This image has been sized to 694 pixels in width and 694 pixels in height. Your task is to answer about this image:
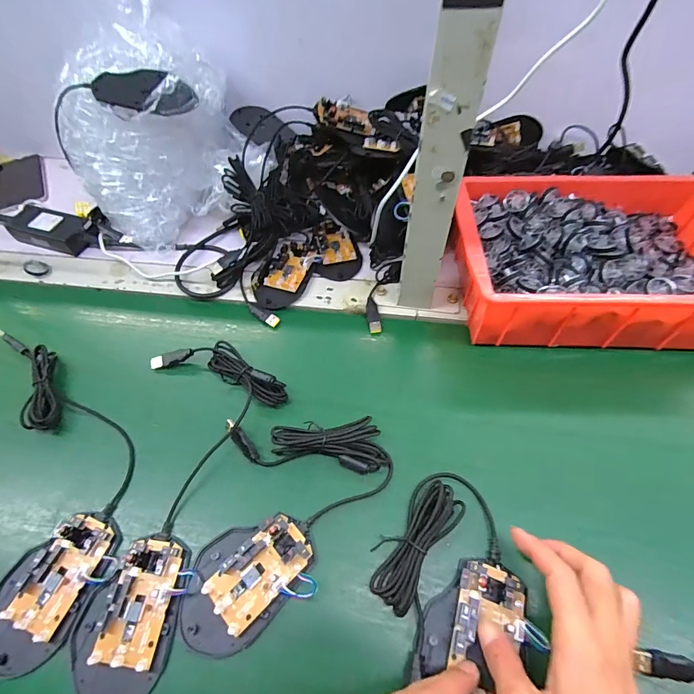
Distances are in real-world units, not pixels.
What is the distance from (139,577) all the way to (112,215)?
42.9cm

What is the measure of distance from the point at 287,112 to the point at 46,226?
1.210 feet

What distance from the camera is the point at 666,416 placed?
1.426ft

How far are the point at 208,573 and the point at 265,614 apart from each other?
55mm

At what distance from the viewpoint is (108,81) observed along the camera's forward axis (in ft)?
1.36

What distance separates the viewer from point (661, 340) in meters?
0.41

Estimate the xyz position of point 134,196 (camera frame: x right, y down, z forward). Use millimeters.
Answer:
(-270, -192, 474)

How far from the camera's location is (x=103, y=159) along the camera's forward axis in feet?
1.47

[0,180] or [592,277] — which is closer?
[592,277]

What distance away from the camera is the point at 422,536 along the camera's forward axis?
1.028ft

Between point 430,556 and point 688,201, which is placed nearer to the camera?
point 430,556

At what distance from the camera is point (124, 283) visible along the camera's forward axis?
0.49 meters

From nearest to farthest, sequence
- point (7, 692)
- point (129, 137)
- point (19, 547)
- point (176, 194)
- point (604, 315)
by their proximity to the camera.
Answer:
point (7, 692) → point (19, 547) → point (604, 315) → point (129, 137) → point (176, 194)

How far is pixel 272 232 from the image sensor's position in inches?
18.90

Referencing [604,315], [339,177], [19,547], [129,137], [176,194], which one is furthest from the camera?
[339,177]

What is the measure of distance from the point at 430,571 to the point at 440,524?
37 mm

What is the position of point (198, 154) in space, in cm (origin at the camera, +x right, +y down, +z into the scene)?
(-19.9, -25.7, 49.8)

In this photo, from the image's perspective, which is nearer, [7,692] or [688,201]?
[7,692]

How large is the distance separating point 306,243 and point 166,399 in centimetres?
26.2

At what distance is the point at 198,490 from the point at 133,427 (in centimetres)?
10.0

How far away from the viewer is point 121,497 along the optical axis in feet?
1.14

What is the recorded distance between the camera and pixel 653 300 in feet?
1.20

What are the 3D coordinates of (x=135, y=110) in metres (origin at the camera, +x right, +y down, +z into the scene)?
(-0.240, -0.269, 0.419)
